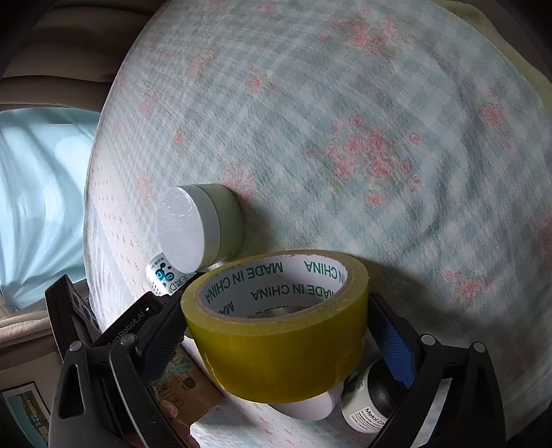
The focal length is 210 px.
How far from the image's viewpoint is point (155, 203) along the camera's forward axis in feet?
0.761

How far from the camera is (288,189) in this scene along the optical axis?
0.144 metres

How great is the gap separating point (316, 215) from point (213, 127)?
0.121 metres

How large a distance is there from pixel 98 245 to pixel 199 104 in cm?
53.8

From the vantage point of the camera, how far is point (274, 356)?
6.6 centimetres

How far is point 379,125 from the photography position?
0.339 ft

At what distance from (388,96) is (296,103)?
63mm

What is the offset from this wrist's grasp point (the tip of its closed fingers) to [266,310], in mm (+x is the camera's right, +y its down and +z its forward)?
(-8, 15, 12)

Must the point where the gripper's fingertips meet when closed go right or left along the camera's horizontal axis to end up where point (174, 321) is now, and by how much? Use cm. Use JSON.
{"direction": "left", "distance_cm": 4.7}

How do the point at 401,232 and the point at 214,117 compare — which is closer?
the point at 401,232

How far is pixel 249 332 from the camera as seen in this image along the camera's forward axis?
6.7cm

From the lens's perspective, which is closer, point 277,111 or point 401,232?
point 401,232

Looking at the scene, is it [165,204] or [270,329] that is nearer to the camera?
[270,329]

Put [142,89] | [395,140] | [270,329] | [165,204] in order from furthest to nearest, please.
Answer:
[142,89] → [165,204] → [395,140] → [270,329]

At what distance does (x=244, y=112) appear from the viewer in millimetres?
147

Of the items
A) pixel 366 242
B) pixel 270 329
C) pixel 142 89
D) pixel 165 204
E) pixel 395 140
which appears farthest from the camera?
pixel 142 89

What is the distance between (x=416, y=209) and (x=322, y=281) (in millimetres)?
73

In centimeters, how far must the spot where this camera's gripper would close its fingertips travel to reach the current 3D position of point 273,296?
0.9

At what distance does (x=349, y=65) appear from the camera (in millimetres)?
101

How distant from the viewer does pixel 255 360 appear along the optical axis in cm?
6.7

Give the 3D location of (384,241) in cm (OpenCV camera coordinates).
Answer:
(6.6, 0.3, 11.8)

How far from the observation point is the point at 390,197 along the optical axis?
0.110 metres

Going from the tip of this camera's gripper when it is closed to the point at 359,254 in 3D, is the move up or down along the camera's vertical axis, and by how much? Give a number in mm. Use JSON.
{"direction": "up", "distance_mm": 24}

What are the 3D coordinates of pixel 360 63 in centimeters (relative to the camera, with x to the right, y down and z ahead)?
(5.6, -11.4, 9.6)

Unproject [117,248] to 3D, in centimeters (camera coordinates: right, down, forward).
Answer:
(-32.9, 2.8, 34.8)

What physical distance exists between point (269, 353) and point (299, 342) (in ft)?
0.037

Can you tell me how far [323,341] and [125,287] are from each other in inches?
17.78
